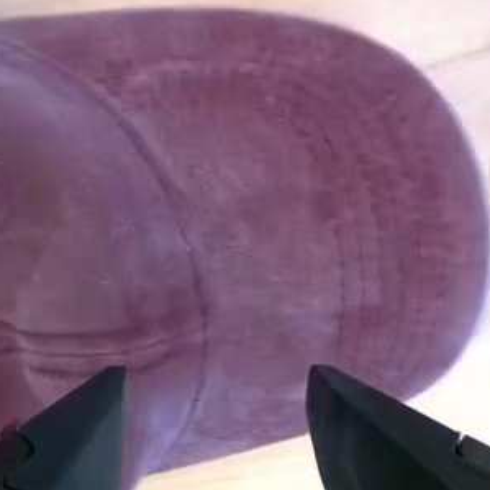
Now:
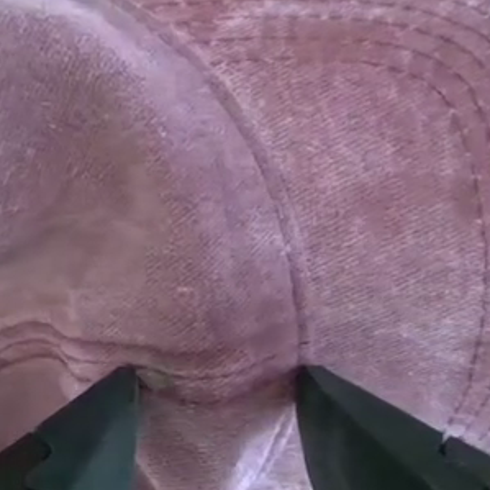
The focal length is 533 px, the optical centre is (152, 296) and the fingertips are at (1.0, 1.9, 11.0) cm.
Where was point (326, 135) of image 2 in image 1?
[214, 160]
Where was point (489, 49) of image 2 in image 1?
[331, 94]
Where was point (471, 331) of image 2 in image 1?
[335, 306]
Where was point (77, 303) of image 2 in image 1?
[26, 300]
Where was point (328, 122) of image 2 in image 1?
[214, 150]
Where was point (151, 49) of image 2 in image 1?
[75, 102]
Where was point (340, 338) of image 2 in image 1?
[236, 318]
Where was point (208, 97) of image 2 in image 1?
[120, 136]
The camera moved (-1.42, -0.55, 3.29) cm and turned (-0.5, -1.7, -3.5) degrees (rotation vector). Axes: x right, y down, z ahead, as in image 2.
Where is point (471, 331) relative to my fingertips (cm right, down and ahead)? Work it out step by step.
Same point in image 1: (335, 306)
Lens distortion: small
Without the rotation = (335, 306) rotated by (0.5, 1.7, 3.5) degrees = (352, 313)
Disparity in x = 352 - 471 = -119 px
Pixels from centre = 352 - 152 = 200 px
Depth = (focal length · move right - pixels from centre · move ahead) / disparity = (533 · (-1.42) - 200 · 3.29) / (-119) = (-756.86 - 658) / (-119) = -1414.86 / (-119) = 11.9 cm
Right of the camera = (x - centre x) · depth / focal length = (471 - 152) · 11.9 / 533 = 7.1 cm
Down from the camera = (y - centre y) · depth / focal length = (331 - 296) · 11.9 / 533 = 0.8 cm
From the fingertips = (right, down, depth) - fingertips = (7.1, 0.8, 11.9) - (1.0, 1.9, 11.0) = (6.1, -1.1, 0.9) cm
Between the fingers? no
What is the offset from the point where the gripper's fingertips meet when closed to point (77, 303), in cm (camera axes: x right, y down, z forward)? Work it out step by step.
Same point in image 1: (26, 300)
Lens distortion: small
Without the rotation = (26, 300) rotated by (0.5, 1.7, 3.5) degrees = (43, 288)
Disparity in x = 43 - 77 = -34 px
Pixels from centre = 43 - 152 = -109 px
Depth = (focal length · move right - pixels from centre · move ahead) / disparity = (533 · (-1.42) - (-109) · 3.29) / (-34) = (-756.86 - (-358.61)) / (-34) = -398.25 / (-34) = 11.7 cm
Right of the camera = (x - centre x) · depth / focal length = (77 - 152) · 11.7 / 533 = -1.6 cm
Down from the camera = (y - centre y) · depth / focal length = (303 - 296) · 11.7 / 533 = 0.2 cm
From the fingertips = (right, down, depth) - fingertips = (-1.6, 0.2, 11.7) - (1.0, 1.9, 11.0) = (-2.6, -1.7, 0.7) cm
Between the fingers? maybe
